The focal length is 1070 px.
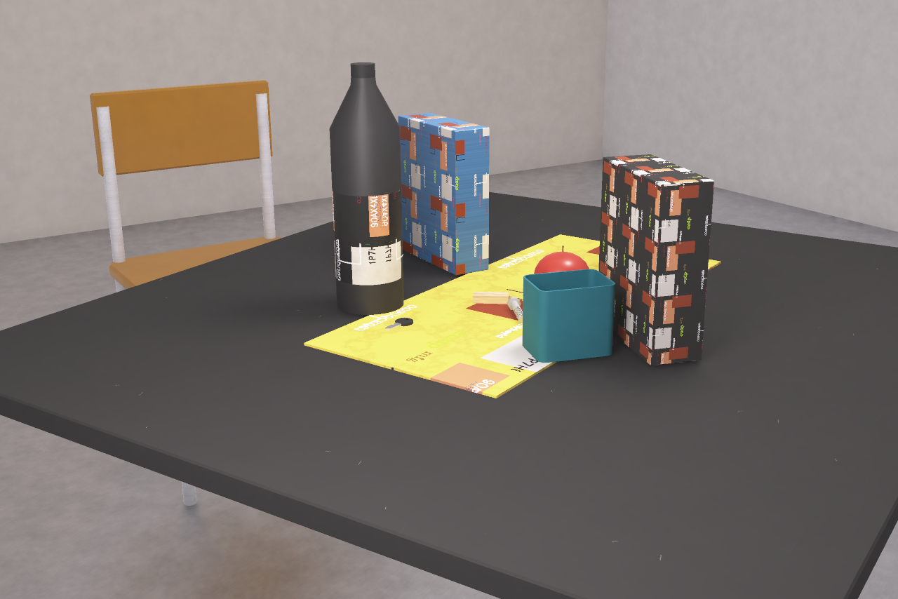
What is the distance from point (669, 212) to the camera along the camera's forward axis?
1.14m

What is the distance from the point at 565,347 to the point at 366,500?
37.3cm

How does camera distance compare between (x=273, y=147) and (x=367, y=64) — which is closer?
(x=367, y=64)

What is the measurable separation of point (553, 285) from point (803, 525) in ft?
1.51

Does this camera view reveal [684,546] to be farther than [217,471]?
No

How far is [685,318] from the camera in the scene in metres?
1.19

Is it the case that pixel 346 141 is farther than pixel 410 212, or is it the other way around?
pixel 410 212

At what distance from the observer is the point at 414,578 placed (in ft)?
6.77

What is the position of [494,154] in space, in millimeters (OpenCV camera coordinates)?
(238, -761, 5619)

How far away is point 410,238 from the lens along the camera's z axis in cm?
162.4

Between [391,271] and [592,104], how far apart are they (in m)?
4.72

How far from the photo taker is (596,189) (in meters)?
5.30

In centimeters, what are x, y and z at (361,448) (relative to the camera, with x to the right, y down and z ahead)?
(-8.3, 14.1, 101.2)

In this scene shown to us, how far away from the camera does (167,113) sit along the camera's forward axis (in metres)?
2.48

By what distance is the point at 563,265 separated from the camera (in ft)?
4.46

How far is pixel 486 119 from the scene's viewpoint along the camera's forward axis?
5.53 meters

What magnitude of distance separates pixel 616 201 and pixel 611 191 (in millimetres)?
17

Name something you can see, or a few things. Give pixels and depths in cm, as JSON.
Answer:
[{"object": "bin", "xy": [567, 315], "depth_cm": 119.6}]
